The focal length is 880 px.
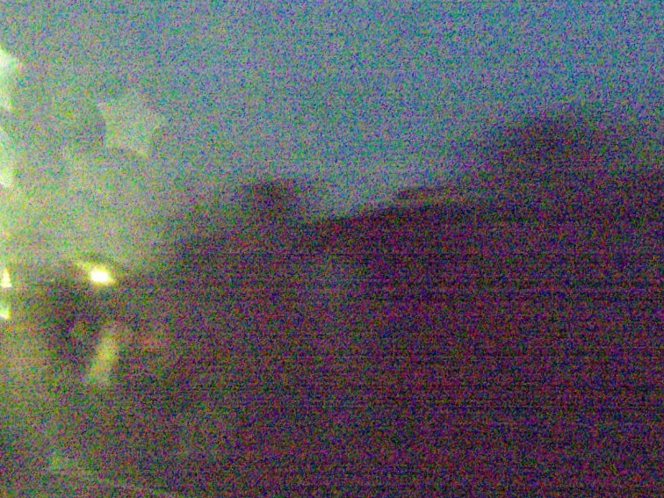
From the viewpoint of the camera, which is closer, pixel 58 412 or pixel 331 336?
pixel 331 336

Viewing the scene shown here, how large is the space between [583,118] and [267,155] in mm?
3865

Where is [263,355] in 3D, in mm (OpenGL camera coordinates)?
(-714, -1109, -9340)

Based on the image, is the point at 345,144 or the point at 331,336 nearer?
the point at 331,336

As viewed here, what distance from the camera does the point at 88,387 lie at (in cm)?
1102

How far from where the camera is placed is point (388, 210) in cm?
811

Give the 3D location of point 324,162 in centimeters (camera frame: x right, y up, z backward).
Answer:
(-6, 86, -922)

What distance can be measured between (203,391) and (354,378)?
2.25m

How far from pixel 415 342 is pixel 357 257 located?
1.06 meters

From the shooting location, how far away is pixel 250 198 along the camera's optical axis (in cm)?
954

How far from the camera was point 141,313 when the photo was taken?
40.1 feet

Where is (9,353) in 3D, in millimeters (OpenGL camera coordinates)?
(-5440, -1735, -15128)

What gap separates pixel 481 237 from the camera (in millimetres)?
7300

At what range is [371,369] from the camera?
27.0 feet

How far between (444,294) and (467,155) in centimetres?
120

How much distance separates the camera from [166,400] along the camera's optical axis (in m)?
9.87

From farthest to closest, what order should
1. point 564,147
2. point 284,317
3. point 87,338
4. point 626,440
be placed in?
point 87,338
point 284,317
point 564,147
point 626,440

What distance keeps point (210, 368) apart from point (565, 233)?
4685 mm

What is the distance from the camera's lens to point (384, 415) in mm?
7403

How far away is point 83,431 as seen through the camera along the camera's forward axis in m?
11.7

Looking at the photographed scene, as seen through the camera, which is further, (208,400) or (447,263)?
(208,400)

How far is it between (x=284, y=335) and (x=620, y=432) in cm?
394

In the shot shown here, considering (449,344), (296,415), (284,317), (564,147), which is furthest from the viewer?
(284,317)
